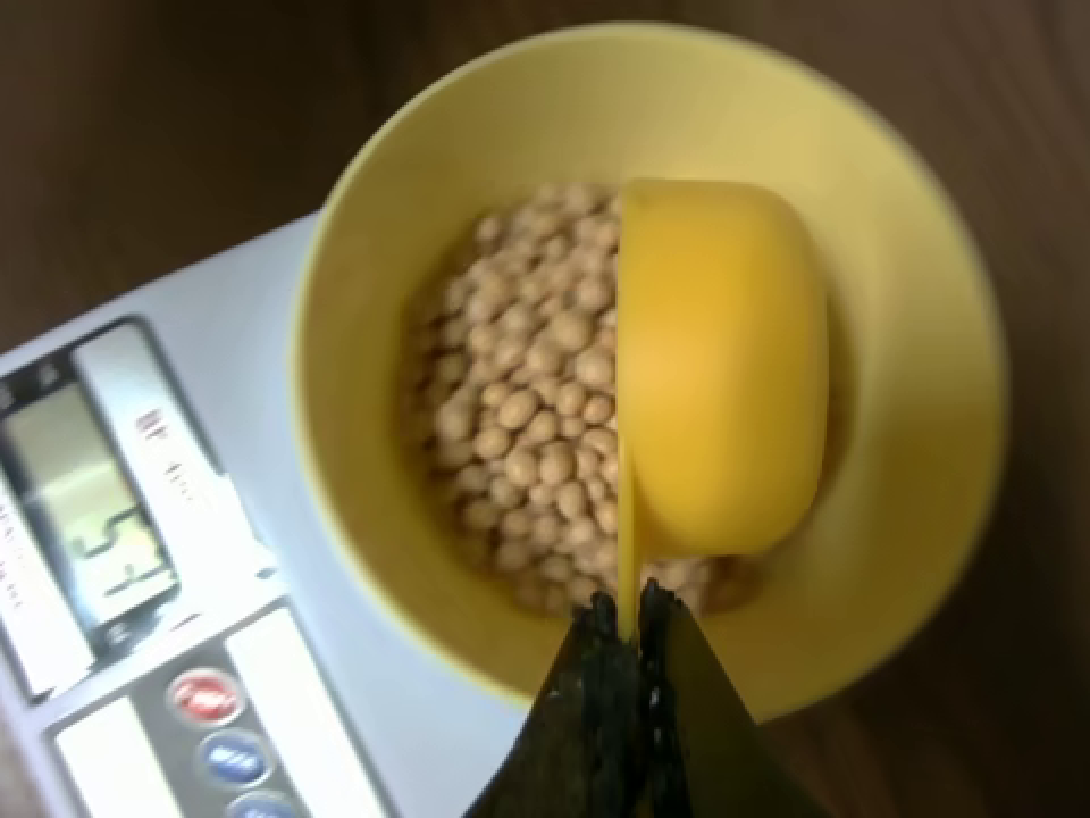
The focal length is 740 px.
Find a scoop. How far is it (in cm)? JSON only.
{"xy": [720, 287], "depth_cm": 10.8}
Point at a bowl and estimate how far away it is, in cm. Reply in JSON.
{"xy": [600, 103], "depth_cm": 14.1}
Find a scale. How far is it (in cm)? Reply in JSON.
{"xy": [216, 691], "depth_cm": 15.8}
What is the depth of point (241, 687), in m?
0.16
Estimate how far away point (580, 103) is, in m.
0.14
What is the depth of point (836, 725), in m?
0.20
